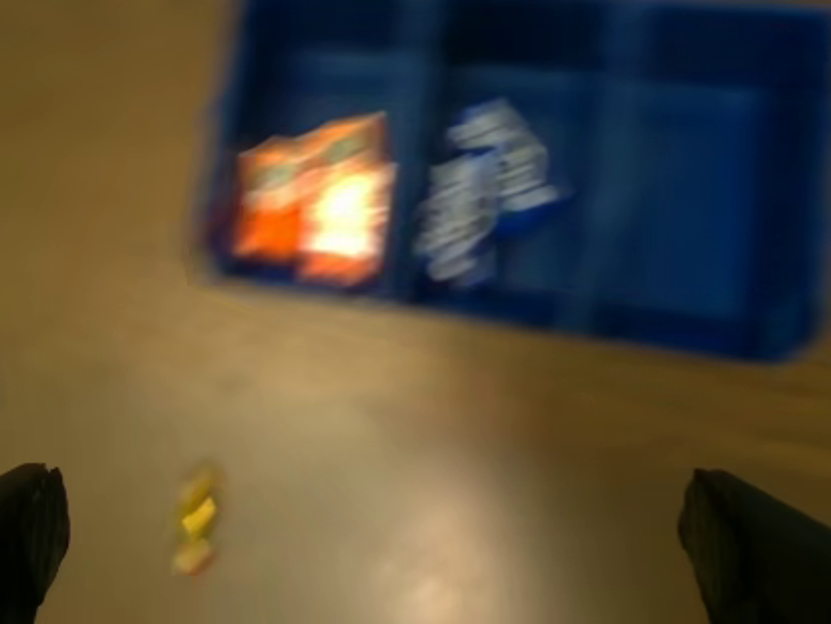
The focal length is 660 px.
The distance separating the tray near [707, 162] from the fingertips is 35 centimeters.
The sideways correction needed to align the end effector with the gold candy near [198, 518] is 11 centimeters left.
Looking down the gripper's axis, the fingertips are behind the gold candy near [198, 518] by 19 centimeters.
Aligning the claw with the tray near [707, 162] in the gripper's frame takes 18 centimeters right and 5 centimeters down.
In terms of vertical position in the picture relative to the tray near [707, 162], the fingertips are further down.
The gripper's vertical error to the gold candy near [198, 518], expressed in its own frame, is 24 centimeters down.
